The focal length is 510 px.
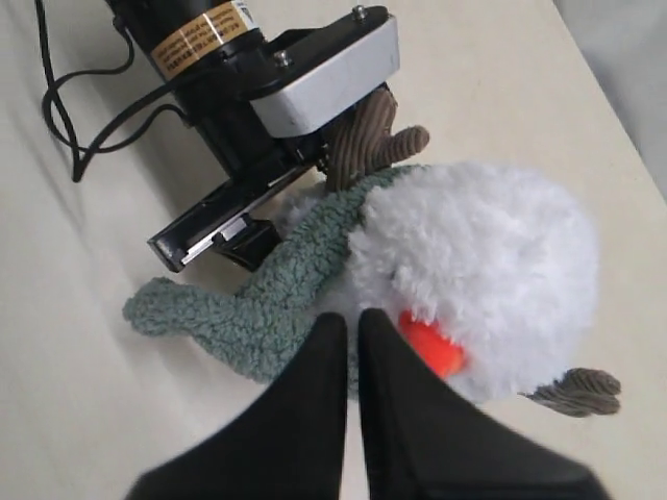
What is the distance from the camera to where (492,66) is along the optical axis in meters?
0.497

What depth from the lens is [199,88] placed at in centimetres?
24.8

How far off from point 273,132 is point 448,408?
6.47 inches

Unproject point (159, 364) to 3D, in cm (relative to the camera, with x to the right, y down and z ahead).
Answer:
(-10.6, 8.3, 31.8)

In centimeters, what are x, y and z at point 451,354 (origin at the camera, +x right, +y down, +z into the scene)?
(4.4, 4.6, 18.9)

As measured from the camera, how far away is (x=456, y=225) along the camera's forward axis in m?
0.191

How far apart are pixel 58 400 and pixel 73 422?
0.015 meters

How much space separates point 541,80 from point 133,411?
0.466 metres

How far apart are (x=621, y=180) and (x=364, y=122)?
40.3 cm

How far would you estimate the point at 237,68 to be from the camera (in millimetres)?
245

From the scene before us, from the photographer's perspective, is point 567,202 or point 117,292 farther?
point 117,292

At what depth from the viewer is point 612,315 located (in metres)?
0.475

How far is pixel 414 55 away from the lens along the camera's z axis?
46.1 centimetres

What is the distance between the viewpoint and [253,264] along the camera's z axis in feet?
0.871

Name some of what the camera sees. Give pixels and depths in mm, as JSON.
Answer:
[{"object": "green scarf", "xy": [261, 302], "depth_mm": 236}, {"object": "plush snowman", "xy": [490, 260], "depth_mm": 185}]

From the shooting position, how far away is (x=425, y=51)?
1.534 ft

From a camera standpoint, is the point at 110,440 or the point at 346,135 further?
the point at 110,440

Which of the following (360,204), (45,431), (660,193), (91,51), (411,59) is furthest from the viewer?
(660,193)
